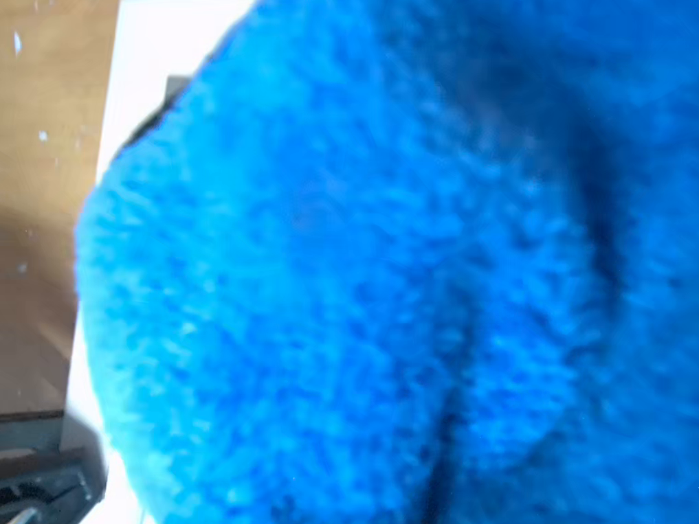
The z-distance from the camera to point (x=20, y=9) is 17.0 centimeters.
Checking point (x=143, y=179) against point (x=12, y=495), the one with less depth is point (x=143, y=179).
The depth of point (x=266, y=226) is 6.3 centimeters.
